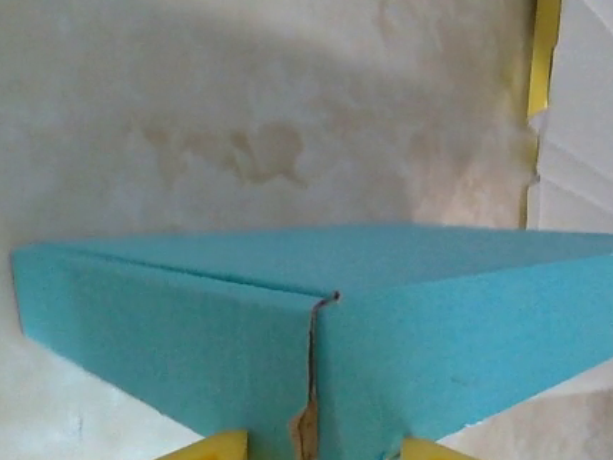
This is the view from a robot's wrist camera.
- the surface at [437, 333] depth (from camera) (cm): 11
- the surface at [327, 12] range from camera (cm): 26
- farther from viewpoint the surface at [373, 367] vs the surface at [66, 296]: surface at [66, 296]
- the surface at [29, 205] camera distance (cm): 17
